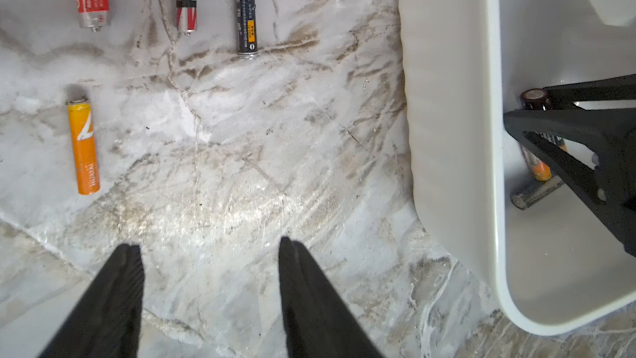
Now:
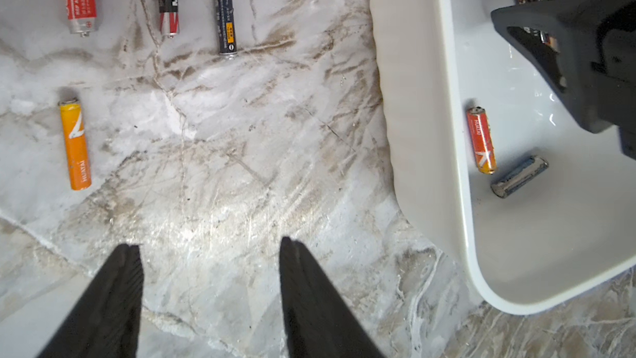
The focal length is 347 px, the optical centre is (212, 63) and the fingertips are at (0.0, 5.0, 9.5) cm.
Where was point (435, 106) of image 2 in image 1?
[471, 114]
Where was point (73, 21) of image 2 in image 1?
[84, 14]
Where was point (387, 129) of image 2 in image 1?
[409, 135]
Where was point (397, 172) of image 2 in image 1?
[417, 180]
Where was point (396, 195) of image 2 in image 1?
[414, 203]
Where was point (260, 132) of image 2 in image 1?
[277, 136]
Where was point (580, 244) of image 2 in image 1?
[606, 261]
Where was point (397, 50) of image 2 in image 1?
[428, 55]
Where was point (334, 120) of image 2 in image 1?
[355, 125]
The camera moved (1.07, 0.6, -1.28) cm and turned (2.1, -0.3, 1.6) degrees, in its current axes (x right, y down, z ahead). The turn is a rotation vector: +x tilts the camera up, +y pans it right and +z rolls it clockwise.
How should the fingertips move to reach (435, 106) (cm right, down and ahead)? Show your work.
Match in image 1: (471, 114)
Lens distortion: small
Without the rotation = (471, 114) rotated by (-2.1, 0.3, -1.6) degrees = (477, 120)
Shift in x = 477 - 435 = 42 px
Pixels from centre = 477 - 212 = 265 px
Depth = (focal length * move right - pixels from centre * move ahead) / shift = (347 * 1.07 - 265 * (-1.28)) / 42 = (371.29 - (-339.2)) / 42 = 710.49 / 42 = 16.9 cm
Right of the camera = (x - centre x) * depth / focal length = (435 - 212) * 16.9 / 347 = 10.9 cm
Down from the camera = (y - centre y) * depth / focal length = (106 - 63) * 16.9 / 347 = 2.1 cm
From the fingertips = (right, down, depth) - fingertips = (10.9, 2.1, 16.9) - (0.0, 5.0, 9.5) = (10.9, -2.9, 7.4) cm
Between the fingers? no
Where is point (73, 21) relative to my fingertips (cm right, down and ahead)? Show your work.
Match in image 1: (84, 14)
Lens distortion: small
Without the rotation = (84, 14) rotated by (-2.1, 0.3, -1.6) degrees = (85, 31)
Shift in x = 85 - 73 = 12 px
Pixels from centre = 85 - 212 = -127 px
Depth = (focal length * move right - pixels from centre * move ahead) / shift = (347 * 1.07 - (-127) * (-1.28)) / 12 = (371.29 - 162.56) / 12 = 208.73 / 12 = 17.4 cm
Right of the camera = (x - centre x) * depth / focal length = (73 - 212) * 17.4 / 347 = -7.0 cm
Down from the camera = (y - centre y) * depth / focal length = (21 - 63) * 17.4 / 347 = -2.1 cm
From the fingertips = (right, down, depth) - fingertips = (-7.0, -2.1, 17.4) - (0.0, 5.0, 9.5) = (-7.0, -7.1, 7.9) cm
Between the fingers? no
